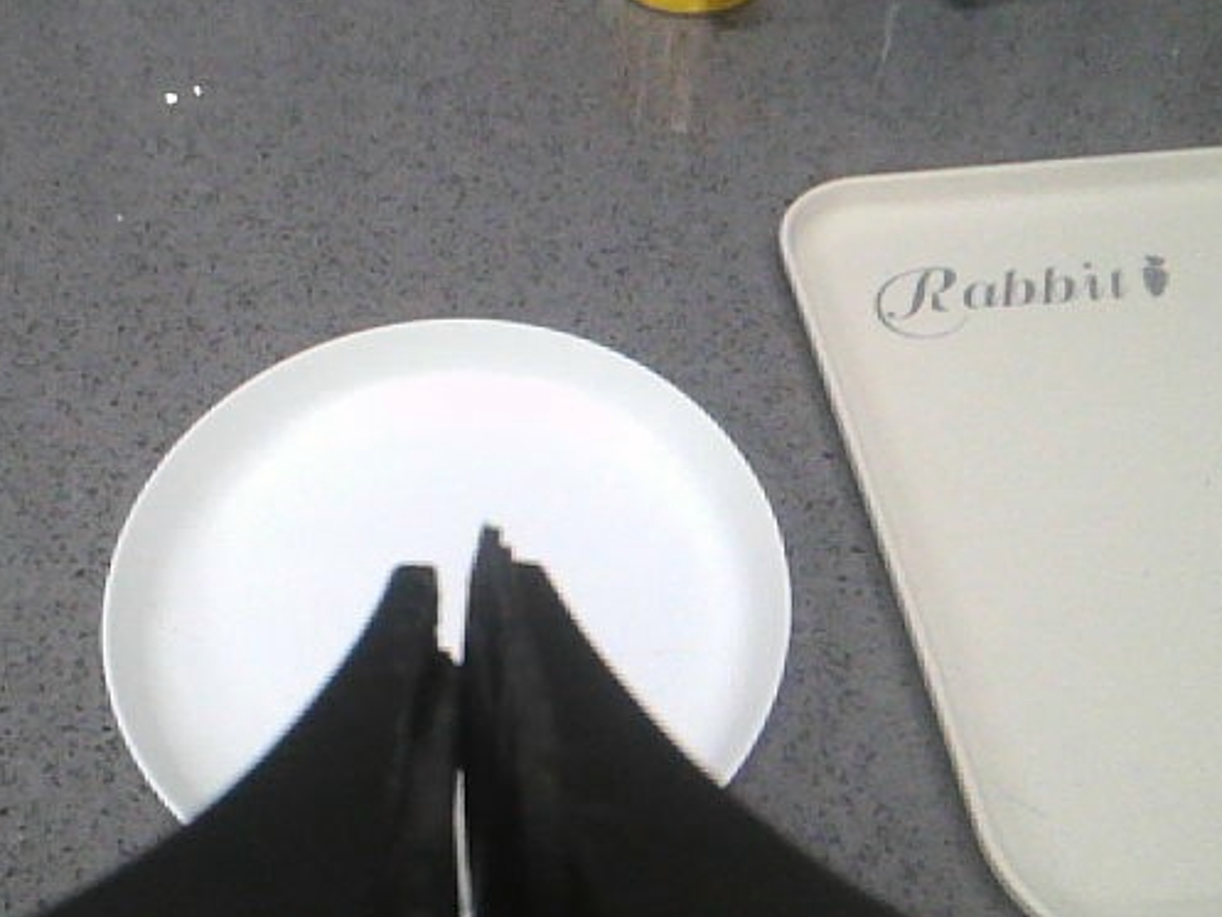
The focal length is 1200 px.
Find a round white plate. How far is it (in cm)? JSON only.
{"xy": [365, 456], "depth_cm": 37.9}
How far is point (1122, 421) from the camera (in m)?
0.366
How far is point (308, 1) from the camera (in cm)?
56.0
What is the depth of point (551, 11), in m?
0.544
